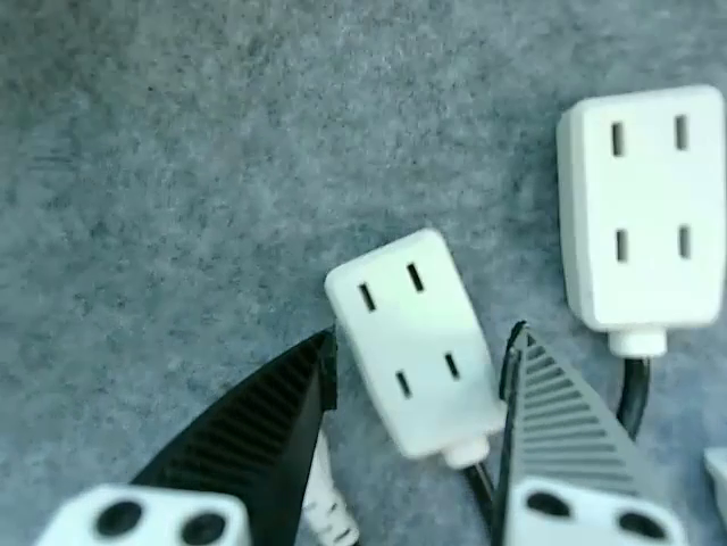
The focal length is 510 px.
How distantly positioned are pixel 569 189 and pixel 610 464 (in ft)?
0.197

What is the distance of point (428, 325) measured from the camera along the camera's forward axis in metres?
0.121

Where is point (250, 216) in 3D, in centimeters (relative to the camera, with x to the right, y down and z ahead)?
(-3.1, -1.6, 14.2)

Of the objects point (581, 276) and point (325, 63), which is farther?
point (325, 63)

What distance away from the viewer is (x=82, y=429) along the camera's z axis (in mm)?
157

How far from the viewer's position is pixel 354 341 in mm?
125

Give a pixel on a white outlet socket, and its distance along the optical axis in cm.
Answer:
(398, 308), 12.2 cm

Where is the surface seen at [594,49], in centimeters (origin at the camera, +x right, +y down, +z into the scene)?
(5.6, -5.4, 12.4)

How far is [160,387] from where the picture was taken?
0.496 ft

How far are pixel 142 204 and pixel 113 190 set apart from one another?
0.010 m

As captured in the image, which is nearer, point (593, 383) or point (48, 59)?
point (593, 383)

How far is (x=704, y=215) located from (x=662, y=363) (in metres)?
0.039

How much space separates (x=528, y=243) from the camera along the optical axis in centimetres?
12.9

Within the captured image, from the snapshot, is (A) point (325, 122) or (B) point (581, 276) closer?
(B) point (581, 276)

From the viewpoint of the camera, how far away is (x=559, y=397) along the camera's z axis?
3.89 inches

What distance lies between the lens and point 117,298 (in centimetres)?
15.2

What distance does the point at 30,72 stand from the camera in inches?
5.98

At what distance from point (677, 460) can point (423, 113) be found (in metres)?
0.107
